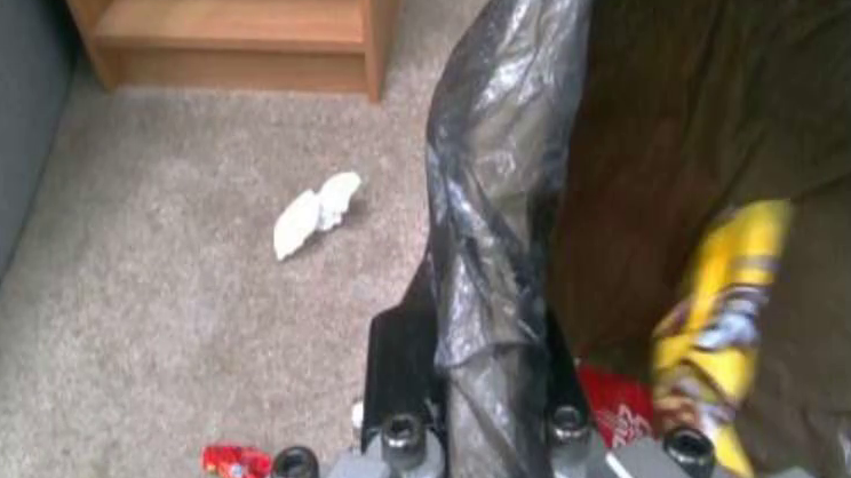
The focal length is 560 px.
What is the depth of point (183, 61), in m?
0.79
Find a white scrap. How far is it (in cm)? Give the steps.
Pixel: (316, 212)
Endpoints: (274, 237), (359, 184)
Span in the image = √((359 − 274)² + (237 − 184)²) = 100 px
Real span ≈ 11.0 cm
Depth = focal length × real span ÷ span in the image = 560 × 11.0 ÷ 100 = 61.6 cm
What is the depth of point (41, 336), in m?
0.61
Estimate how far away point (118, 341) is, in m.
0.61
